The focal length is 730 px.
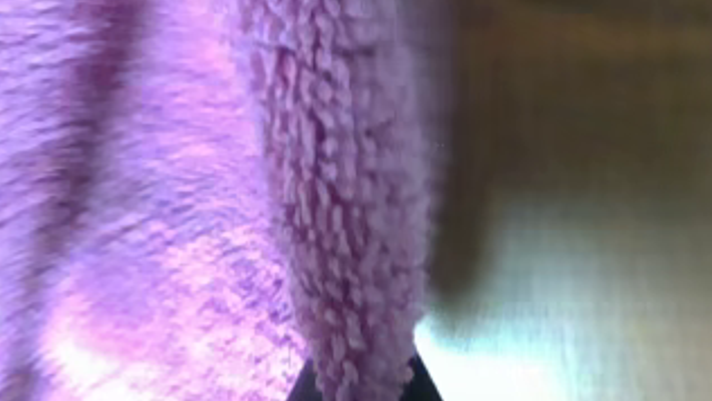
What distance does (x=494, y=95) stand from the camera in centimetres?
11.2

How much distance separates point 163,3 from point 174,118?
20 mm

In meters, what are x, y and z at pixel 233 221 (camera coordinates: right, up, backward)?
(-0.021, -0.003, -0.129)

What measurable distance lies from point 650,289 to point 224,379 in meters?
0.08

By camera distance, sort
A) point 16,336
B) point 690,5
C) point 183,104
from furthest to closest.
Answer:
point 16,336 > point 183,104 > point 690,5

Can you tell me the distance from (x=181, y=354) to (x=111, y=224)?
0.03m

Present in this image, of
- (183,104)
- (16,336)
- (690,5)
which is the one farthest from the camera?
(16,336)

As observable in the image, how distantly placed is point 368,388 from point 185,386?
2.91 inches

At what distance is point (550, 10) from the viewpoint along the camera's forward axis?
10.6 cm

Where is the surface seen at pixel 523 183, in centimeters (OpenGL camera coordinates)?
(2.6, 0.3, -11.5)

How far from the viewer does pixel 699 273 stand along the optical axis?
0.11m

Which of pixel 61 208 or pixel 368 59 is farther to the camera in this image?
pixel 61 208

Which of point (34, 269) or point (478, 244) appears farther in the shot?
point (34, 269)

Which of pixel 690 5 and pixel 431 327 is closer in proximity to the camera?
pixel 690 5

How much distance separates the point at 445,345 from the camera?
0.13m

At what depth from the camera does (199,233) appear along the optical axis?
13.2 cm

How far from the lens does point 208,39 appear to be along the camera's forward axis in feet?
0.40

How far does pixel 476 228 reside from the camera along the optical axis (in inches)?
4.72

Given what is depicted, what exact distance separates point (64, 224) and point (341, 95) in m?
0.07

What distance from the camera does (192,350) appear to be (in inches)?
5.50

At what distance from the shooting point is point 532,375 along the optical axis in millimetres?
125

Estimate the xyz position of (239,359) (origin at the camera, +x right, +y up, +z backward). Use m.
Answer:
(-0.021, -0.029, -0.136)

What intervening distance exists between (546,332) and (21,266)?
0.10 metres
